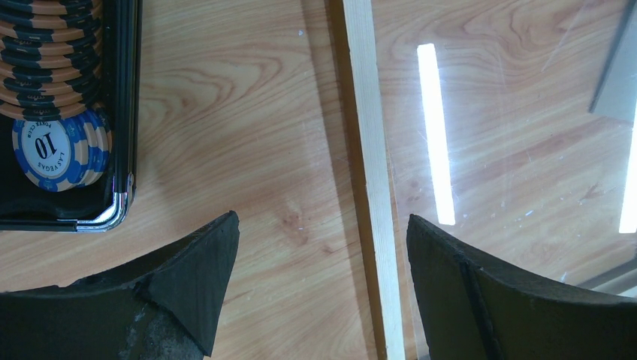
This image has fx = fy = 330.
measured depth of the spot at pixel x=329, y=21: 18.6 cm
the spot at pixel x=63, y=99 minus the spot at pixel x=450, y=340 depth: 2.7 cm
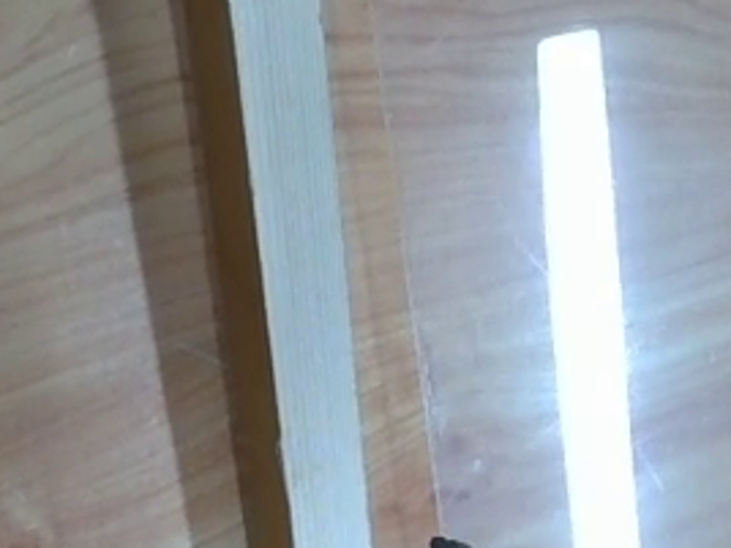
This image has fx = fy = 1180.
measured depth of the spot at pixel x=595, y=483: 26.7 cm
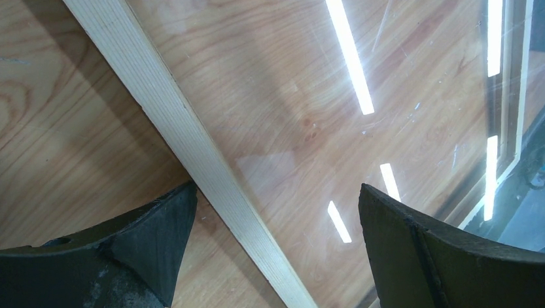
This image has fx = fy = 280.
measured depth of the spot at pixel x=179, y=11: 13.1 cm
